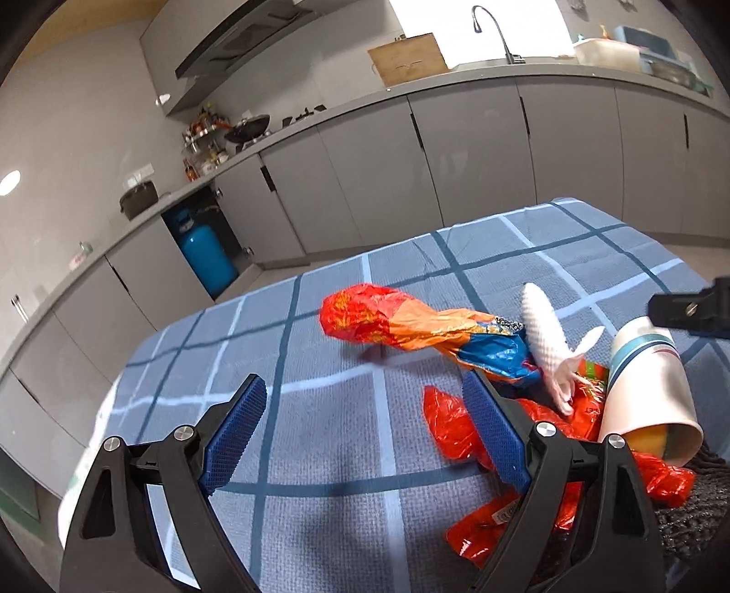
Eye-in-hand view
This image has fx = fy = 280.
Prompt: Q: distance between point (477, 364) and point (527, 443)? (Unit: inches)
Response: Around 4.4 inches.

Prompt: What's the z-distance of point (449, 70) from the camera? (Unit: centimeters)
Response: Around 100.5 centimeters.

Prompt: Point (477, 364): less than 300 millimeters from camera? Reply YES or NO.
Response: YES.

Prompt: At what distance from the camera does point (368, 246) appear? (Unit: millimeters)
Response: Around 1423 millimeters.

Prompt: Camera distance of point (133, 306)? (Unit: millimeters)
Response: Around 1064 millimeters.

